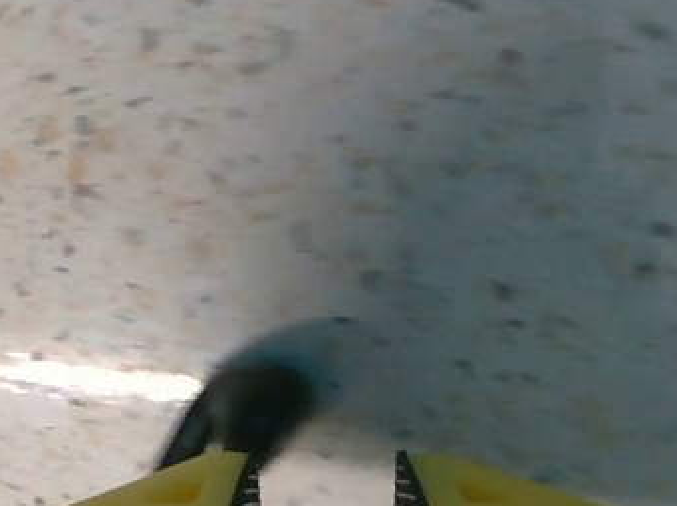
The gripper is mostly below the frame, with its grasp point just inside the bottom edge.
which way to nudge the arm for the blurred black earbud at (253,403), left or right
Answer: left
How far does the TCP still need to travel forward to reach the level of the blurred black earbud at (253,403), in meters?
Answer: 0.017
